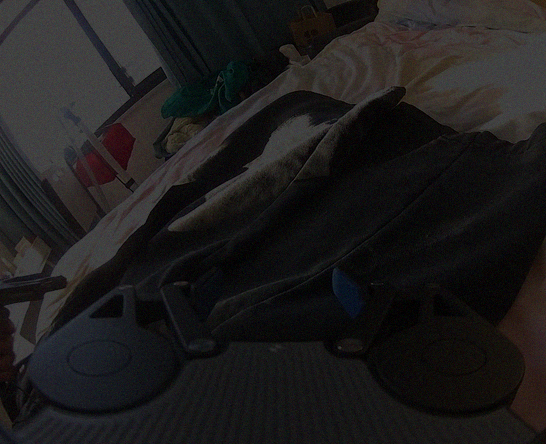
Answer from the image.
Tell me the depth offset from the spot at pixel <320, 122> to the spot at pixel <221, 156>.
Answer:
It's 69 mm farther away.
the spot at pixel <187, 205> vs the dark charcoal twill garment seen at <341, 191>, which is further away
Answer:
the spot at pixel <187, 205>
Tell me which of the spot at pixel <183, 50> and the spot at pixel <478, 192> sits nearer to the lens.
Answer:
The nearer one is the spot at pixel <478, 192>.
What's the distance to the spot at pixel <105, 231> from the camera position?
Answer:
490 mm, roughly.
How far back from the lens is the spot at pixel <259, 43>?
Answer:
That's 1446 mm.
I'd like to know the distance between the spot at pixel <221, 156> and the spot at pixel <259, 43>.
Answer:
Straight line: 1493 mm.
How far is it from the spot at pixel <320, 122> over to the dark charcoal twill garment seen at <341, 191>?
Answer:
Roughly 127 mm.
